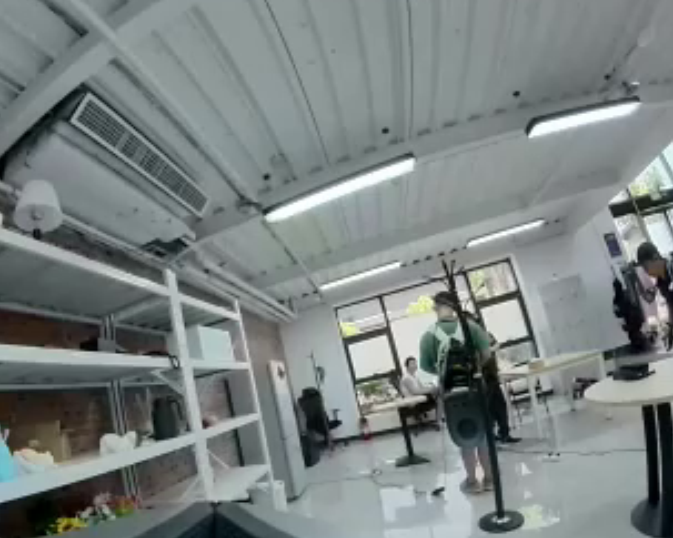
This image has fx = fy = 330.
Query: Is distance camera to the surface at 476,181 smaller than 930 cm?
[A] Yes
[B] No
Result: [A] Yes
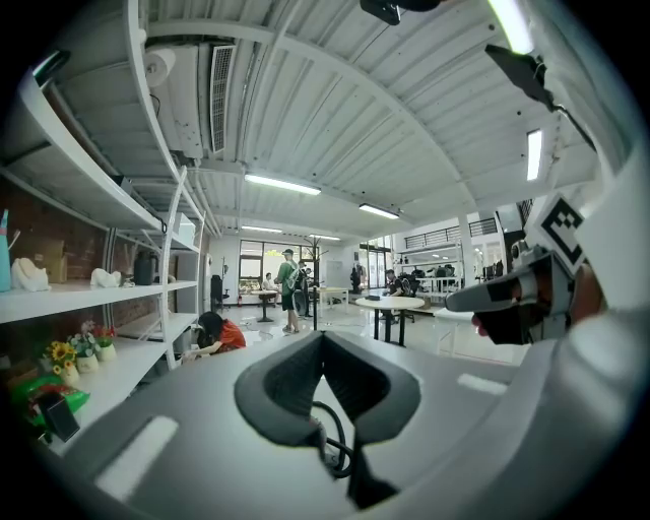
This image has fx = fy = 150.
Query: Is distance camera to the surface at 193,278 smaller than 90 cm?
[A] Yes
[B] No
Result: [B] No
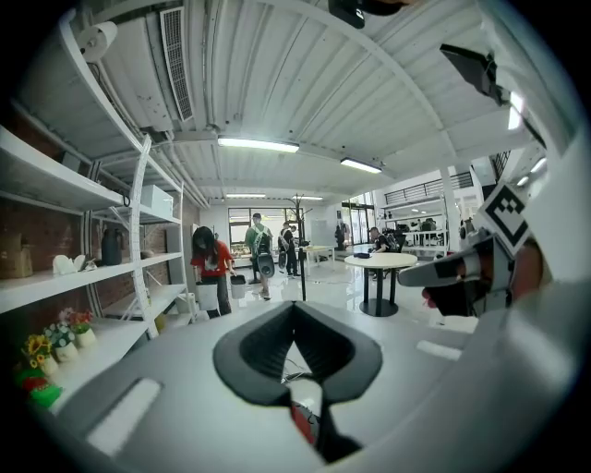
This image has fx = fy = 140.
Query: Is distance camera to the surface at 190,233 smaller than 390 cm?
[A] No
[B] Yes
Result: [B] Yes
